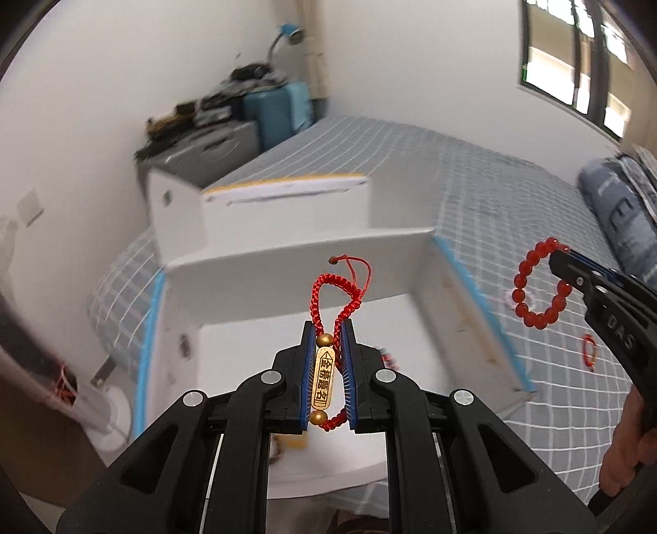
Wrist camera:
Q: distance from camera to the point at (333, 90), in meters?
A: 1.088 m
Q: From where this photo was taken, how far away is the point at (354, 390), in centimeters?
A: 7.4 cm
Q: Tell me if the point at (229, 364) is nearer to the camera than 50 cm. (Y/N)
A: Y
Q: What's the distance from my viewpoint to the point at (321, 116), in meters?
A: 1.222 m
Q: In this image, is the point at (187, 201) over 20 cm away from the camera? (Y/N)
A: Y
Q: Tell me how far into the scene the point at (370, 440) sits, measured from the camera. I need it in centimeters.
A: 23.1 cm
